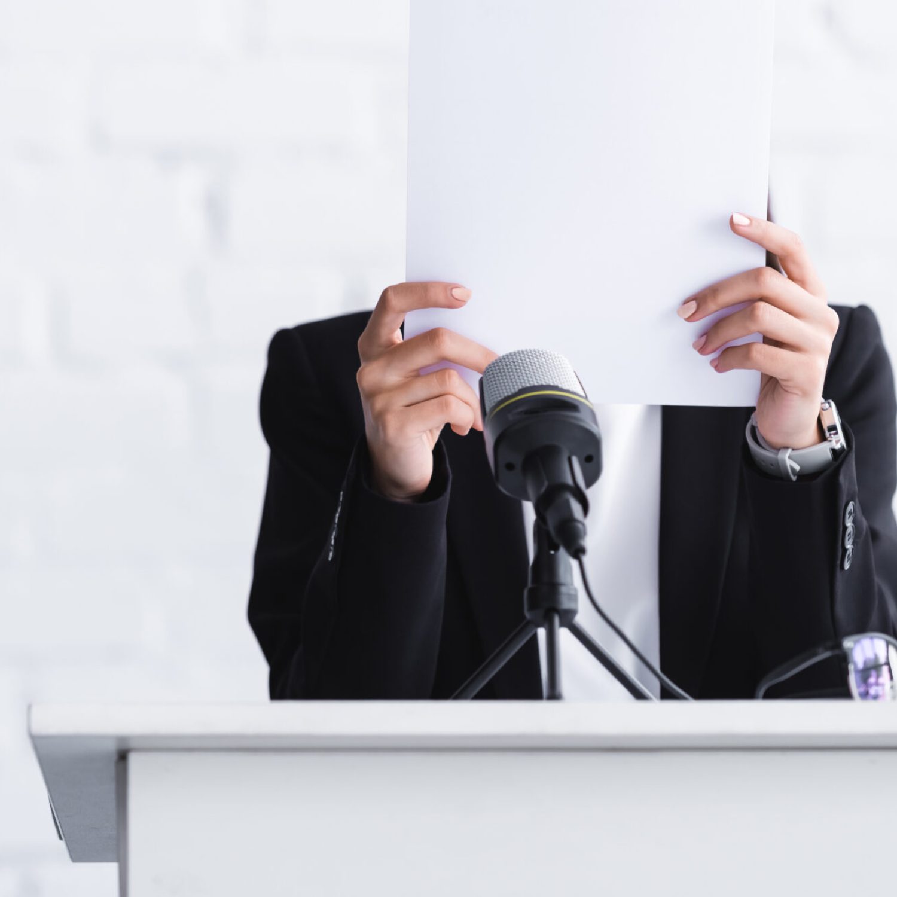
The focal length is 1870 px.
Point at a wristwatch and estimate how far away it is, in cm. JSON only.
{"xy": [799, 455], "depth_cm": 121.0}
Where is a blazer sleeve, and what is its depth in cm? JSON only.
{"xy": [340, 554], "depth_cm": 123.1}
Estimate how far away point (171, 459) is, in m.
1.69
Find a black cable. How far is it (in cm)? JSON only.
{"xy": [626, 640], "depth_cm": 95.5}
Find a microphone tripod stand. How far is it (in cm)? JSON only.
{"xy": [549, 617], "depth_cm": 89.1}
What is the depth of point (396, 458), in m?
1.19
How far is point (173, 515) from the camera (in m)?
1.70
